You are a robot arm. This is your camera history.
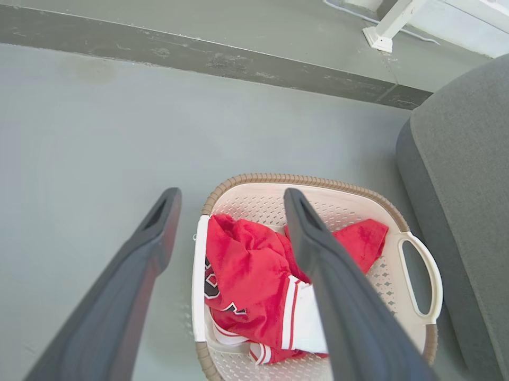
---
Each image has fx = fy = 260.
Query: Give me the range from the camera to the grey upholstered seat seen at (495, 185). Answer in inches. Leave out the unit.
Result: 16.0
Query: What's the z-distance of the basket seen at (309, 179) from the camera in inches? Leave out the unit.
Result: 13.4
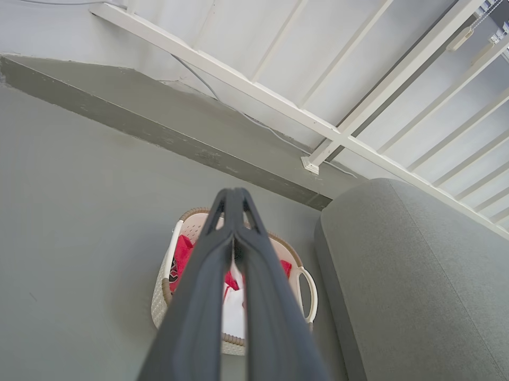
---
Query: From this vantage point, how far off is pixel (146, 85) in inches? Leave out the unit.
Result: 31.5
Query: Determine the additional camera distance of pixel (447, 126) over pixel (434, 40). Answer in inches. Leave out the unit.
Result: 13.5
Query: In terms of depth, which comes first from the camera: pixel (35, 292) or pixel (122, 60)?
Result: pixel (35, 292)
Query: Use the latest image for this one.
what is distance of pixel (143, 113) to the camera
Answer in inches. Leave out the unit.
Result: 27.3
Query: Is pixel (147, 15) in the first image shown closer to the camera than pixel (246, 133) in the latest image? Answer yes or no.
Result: yes
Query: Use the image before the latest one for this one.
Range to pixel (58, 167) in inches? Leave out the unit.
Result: 13.8
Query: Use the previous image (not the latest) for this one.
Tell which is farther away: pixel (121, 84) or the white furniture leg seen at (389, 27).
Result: white furniture leg seen at (389, 27)
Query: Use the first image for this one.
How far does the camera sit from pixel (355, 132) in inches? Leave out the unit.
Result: 25.1
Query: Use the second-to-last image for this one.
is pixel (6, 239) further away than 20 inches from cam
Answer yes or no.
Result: no
